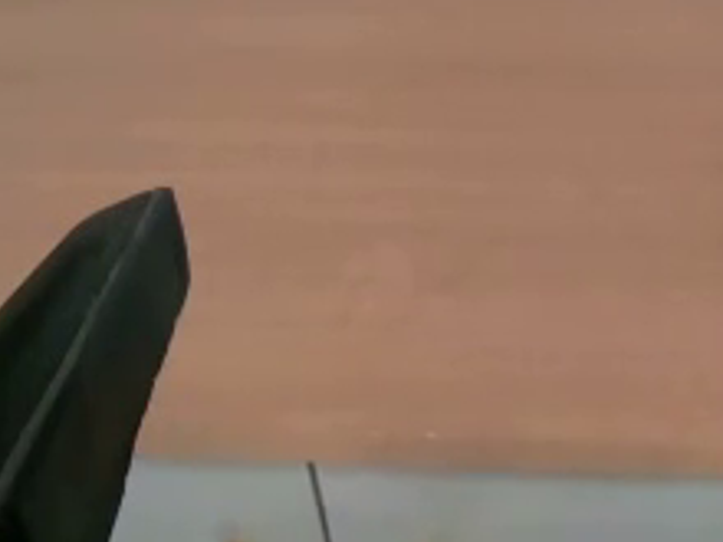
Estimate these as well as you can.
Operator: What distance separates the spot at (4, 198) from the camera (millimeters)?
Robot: 527
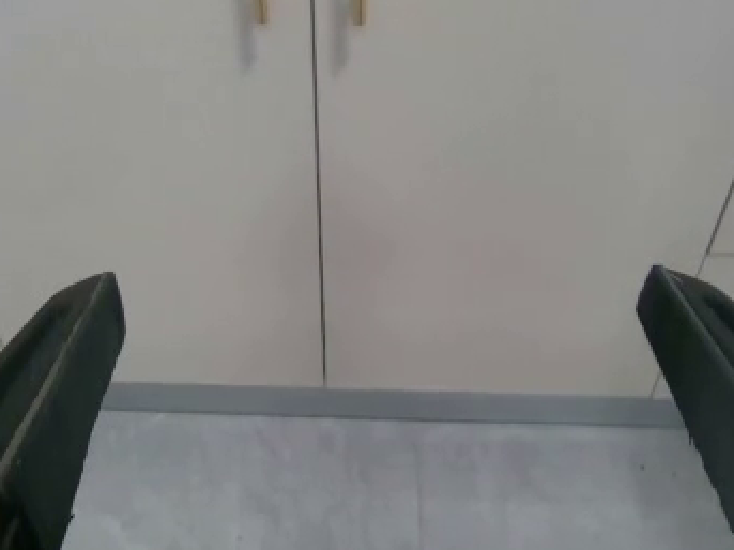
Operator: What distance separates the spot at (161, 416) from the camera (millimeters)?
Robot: 1045
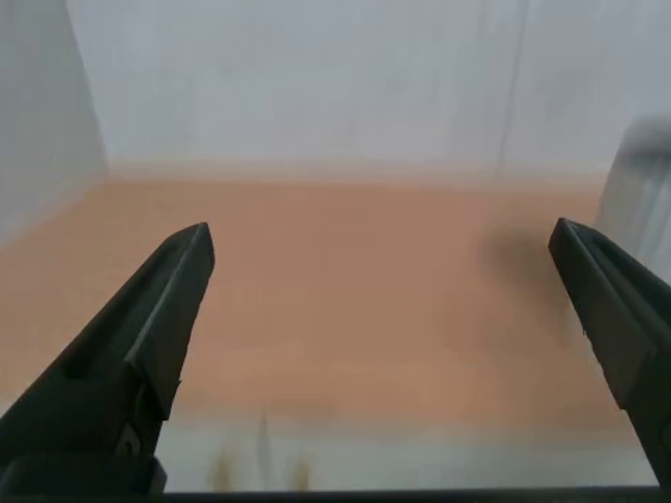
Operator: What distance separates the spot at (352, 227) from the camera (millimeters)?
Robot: 741
